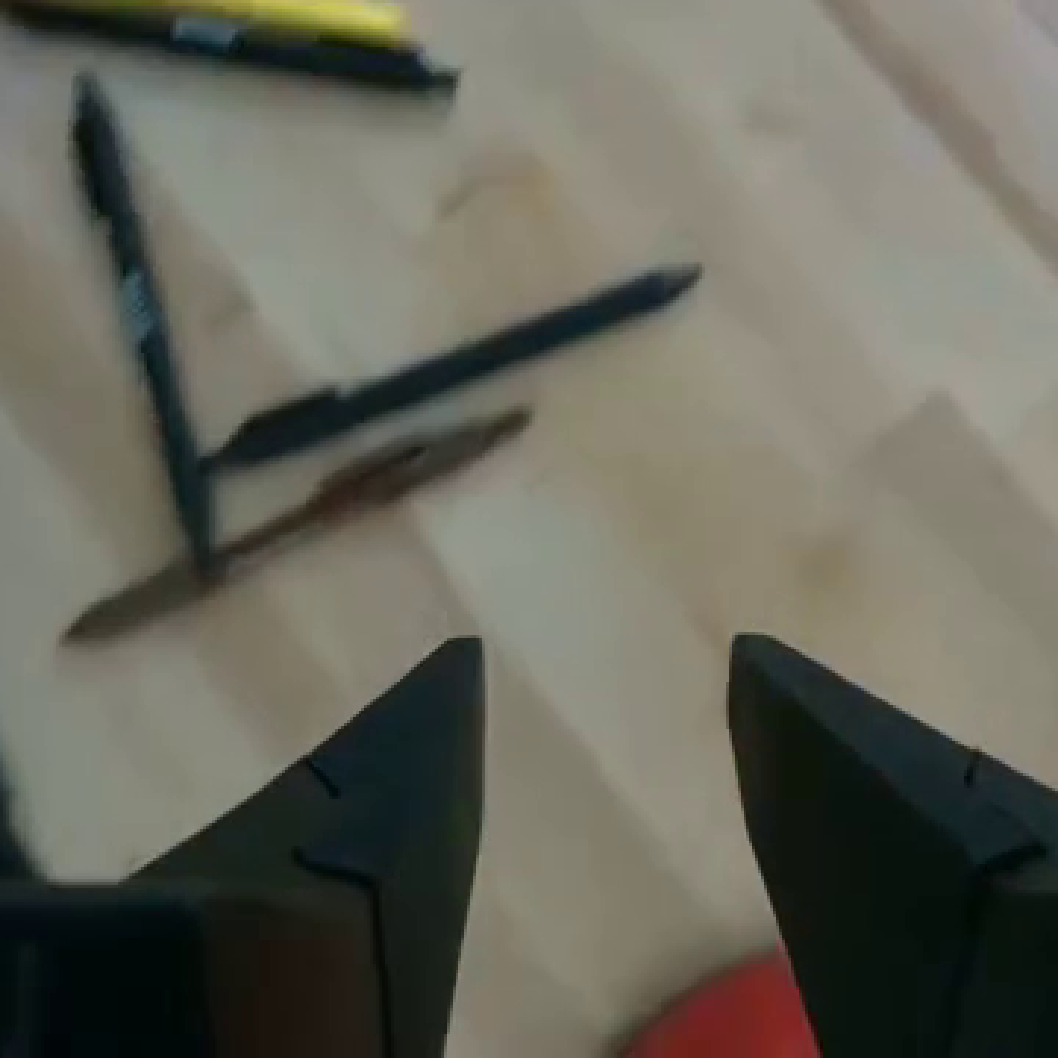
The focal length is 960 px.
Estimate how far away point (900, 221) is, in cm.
26.3
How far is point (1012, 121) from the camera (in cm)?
26.3
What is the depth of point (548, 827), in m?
0.260
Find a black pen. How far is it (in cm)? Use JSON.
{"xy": [92, 121], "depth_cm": 28.0}
